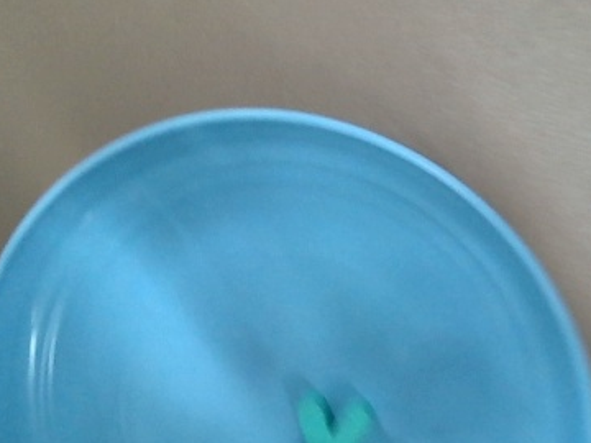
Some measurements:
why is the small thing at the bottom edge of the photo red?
It isn't red, it's green.

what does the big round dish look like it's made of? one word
Plastic

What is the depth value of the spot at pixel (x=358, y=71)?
around 7.9 inches

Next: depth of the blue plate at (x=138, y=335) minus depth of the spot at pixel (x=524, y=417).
around 1.5 inches

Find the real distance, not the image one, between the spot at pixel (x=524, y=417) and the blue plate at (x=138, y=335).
around 5.1 inches

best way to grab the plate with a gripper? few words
pinch it by the rim

